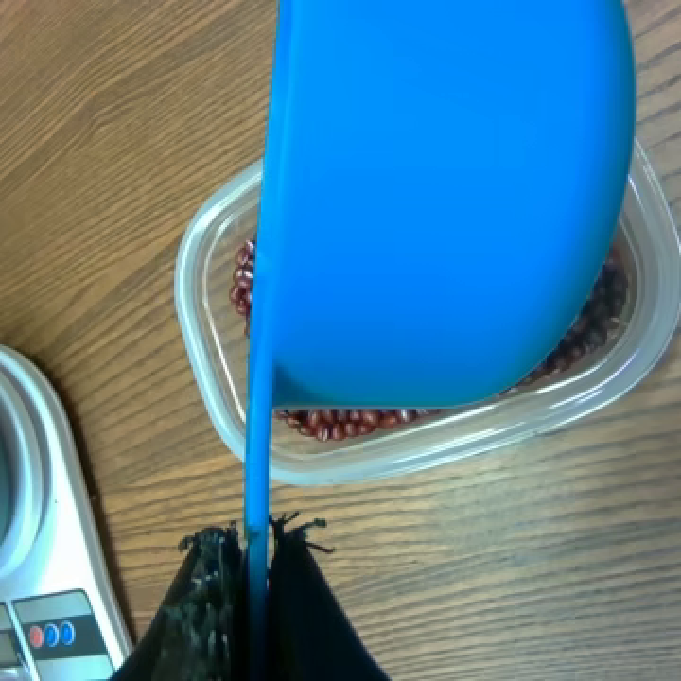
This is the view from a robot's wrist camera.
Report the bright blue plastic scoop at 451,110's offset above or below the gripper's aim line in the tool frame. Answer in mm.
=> Up: 65 mm.
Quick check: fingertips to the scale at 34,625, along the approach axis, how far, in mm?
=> 188 mm.
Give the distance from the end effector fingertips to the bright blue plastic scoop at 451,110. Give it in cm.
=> 7.0 cm.
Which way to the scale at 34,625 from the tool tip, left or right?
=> Left.
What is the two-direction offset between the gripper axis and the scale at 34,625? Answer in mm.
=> Left: 141 mm and down: 237 mm.
